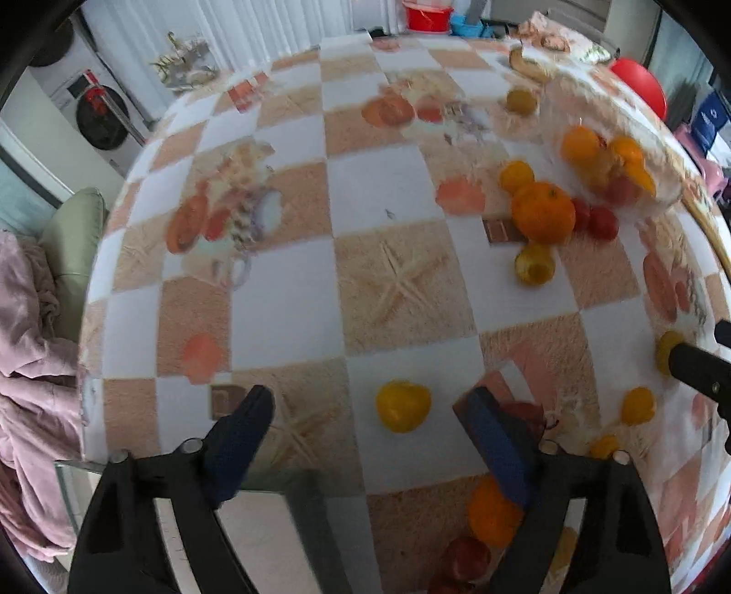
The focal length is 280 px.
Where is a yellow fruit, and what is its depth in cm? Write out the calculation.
Position in the image: (402, 403)
Edges: (376, 406), (430, 406)
Size in pixels = 430 - 376 = 54 px
Actual size ≈ 2.2 cm
Depth = focal length × actual size / size in pixels = 280 × 2.2 / 54 = 11.4 cm
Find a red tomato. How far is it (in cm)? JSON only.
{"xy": [602, 223], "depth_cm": 11.9}
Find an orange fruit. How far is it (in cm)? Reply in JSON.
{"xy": [544, 213], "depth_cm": 11.4}
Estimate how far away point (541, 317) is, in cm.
12.4
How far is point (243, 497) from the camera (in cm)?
8.4
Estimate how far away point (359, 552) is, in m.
0.099
